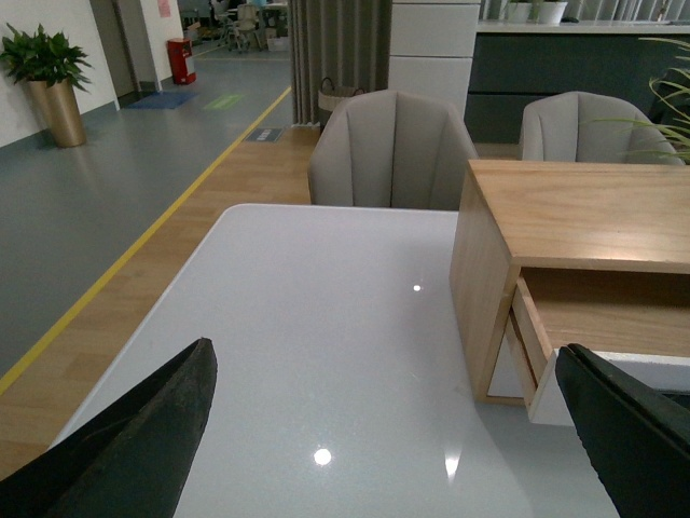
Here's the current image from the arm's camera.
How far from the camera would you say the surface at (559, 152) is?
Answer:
117 centimeters.
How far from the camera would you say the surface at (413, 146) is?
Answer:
102 centimeters.
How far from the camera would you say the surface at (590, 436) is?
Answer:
9 centimeters.
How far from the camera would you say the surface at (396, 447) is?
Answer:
46 centimeters.
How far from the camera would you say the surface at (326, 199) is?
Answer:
103 centimeters.
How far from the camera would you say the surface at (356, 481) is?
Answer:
43 centimeters.
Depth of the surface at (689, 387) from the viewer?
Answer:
31 centimeters.
